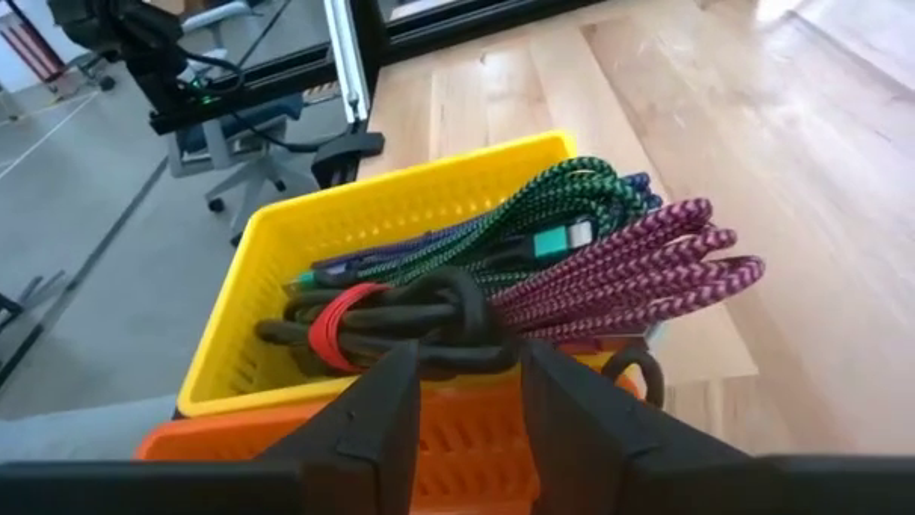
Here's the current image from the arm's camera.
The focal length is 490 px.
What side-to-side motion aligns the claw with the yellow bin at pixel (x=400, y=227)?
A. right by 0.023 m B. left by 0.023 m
B
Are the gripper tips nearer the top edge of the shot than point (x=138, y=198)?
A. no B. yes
A
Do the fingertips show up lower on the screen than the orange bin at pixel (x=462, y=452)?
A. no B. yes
A
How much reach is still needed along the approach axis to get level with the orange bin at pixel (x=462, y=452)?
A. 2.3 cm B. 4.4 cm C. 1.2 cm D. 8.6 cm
A
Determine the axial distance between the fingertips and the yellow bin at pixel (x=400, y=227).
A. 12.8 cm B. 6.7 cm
A
